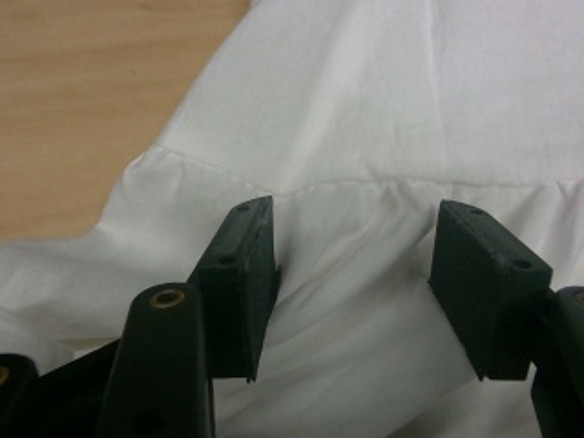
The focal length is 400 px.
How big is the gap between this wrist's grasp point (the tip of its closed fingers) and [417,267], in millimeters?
19

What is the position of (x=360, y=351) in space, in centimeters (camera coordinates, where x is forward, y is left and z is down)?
(9.4, -1.6, 3.2)

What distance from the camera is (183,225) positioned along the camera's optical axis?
0.109 meters

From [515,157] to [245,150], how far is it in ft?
0.295

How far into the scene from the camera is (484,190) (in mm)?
119

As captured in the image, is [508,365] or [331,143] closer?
[508,365]

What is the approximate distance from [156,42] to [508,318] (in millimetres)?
158

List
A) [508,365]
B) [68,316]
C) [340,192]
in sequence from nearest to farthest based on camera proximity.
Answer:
[508,365] < [68,316] < [340,192]

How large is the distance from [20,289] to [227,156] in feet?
0.210

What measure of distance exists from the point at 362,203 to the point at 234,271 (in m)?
0.055

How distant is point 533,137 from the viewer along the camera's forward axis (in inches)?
5.26

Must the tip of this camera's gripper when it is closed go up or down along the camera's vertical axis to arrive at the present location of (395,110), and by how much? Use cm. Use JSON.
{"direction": "up", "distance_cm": 4.7}

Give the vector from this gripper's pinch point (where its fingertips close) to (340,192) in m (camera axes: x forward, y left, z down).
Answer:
(0.006, 0.003, -0.015)

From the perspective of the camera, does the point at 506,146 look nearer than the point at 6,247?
No

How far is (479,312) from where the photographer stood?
0.077 meters

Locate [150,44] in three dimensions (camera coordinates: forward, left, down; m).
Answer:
(0.161, 0.056, -0.069)

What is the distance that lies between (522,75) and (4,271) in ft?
0.607

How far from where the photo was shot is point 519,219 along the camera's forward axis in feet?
0.370

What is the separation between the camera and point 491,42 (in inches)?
6.27

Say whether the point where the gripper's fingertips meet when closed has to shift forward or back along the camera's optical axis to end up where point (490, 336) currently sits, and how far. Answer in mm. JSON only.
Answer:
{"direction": "back", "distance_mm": 40}

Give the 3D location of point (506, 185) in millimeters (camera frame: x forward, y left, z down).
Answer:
(121, -68, -11)

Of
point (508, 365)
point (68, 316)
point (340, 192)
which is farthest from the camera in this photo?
point (340, 192)

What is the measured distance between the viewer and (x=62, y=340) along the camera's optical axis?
0.311 feet

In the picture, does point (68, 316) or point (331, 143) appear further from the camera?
point (331, 143)

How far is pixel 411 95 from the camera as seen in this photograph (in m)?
0.146

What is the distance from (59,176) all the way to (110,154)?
0.055 feet

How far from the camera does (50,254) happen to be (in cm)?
10.3
